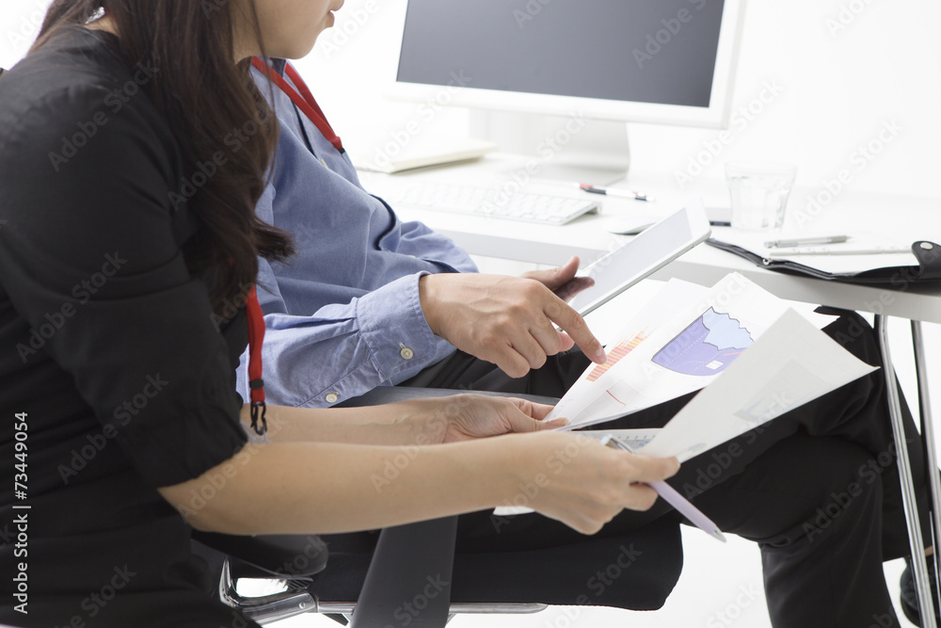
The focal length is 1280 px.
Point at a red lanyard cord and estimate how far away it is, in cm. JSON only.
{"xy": [256, 362], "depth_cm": 91.7}
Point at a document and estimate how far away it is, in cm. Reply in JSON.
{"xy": [712, 361], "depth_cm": 95.3}
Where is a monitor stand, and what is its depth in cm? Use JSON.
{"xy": [559, 143], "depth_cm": 165.9}
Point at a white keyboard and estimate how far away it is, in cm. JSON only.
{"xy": [496, 203], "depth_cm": 140.3}
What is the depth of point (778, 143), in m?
1.844
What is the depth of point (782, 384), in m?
0.798
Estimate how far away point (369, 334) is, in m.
1.039
